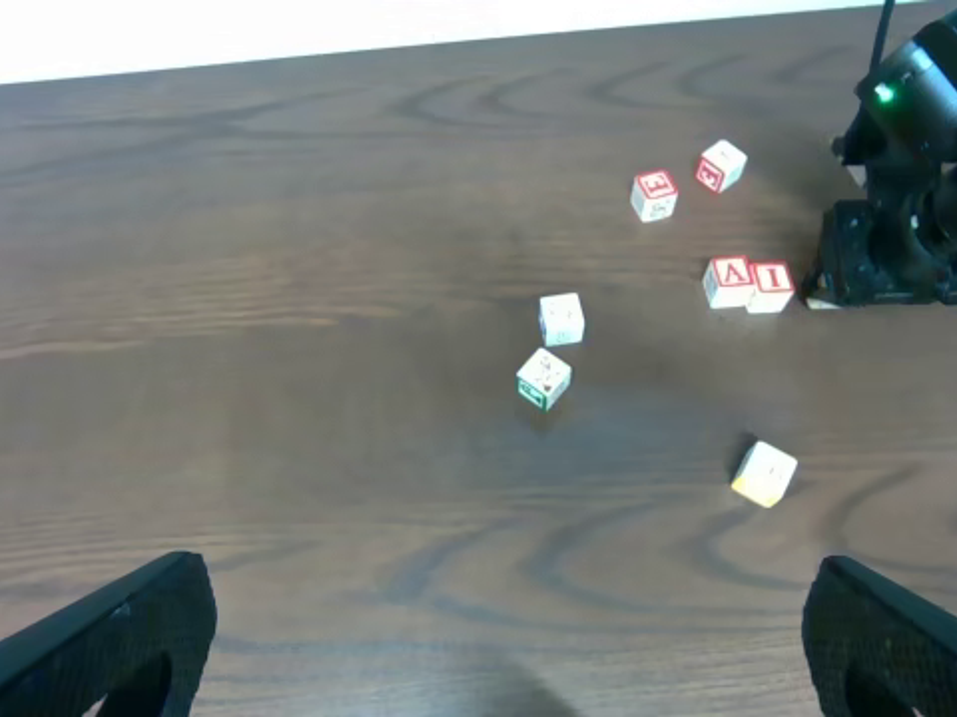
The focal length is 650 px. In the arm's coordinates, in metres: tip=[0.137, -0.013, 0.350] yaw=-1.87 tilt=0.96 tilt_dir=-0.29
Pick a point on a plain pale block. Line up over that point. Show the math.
Plain pale block: pixel (766, 469)
Going straight down, the gripper lands at: (501, 682)
Error right in the picture ~ 0.181 m
Error up in the picture ~ 0.133 m
Picture right, in the arm's axes = (cos(yaw), sin(yaw)) = (cos(-1.87), sin(-1.87)) = (-0.295, -0.956)
Picture up, in the arm's axes = (-sin(yaw), cos(yaw)) = (0.956, -0.295)
Move = error right * picture right + error up * picture up = 0.181 * (-0.295, -0.956) + 0.133 * (0.956, -0.295) = (0.074, -0.212) m
Target = tip + move = (0.137, -0.013) + (0.074, -0.212) = (0.211, -0.225) m
Length of the move = sqrt(0.074**2 + (-0.212)**2) = 0.225 m
Lined up before the move (within 0.02 m)? 0.225 >= 0.02, so no
